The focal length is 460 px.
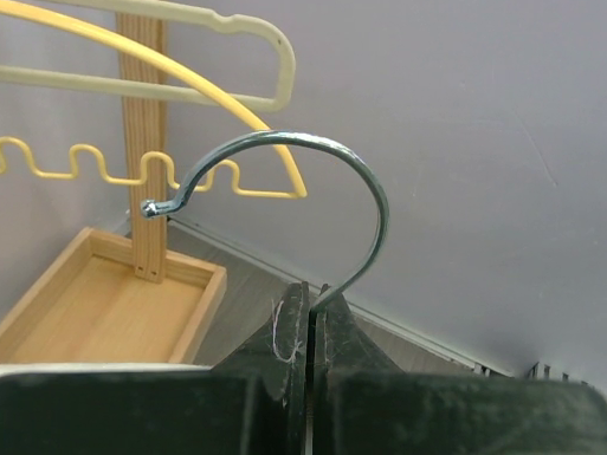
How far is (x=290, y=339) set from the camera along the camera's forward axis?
9.6 centimetres

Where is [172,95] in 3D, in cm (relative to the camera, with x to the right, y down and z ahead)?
(-9.3, -9.4, 33.5)

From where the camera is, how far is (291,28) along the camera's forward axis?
0.594m

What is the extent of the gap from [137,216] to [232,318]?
0.207 metres

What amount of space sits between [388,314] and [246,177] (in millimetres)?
340

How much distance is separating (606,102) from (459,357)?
1.456 feet

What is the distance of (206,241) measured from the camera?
2.692 feet

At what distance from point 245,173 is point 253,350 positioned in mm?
694

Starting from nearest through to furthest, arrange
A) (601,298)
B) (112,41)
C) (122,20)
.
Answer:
(112,41) → (122,20) → (601,298)

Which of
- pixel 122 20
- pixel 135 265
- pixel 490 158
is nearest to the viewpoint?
pixel 122 20

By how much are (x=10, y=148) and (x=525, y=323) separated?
0.748 m

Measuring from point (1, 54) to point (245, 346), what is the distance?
57.0cm

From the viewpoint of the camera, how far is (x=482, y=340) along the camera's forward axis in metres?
0.753

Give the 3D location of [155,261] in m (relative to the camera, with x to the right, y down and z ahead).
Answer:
(-0.221, 0.052, 0.698)

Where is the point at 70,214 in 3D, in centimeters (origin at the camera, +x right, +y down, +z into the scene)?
(-35.3, -1.9, 70.9)

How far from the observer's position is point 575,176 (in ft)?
1.773

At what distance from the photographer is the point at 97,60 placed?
2.105 ft

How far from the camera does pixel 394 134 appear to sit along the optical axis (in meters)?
0.613

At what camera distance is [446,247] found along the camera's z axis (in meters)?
0.678

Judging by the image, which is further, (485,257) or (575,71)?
(485,257)

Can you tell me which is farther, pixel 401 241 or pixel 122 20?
pixel 401 241

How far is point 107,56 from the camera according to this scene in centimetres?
65.3
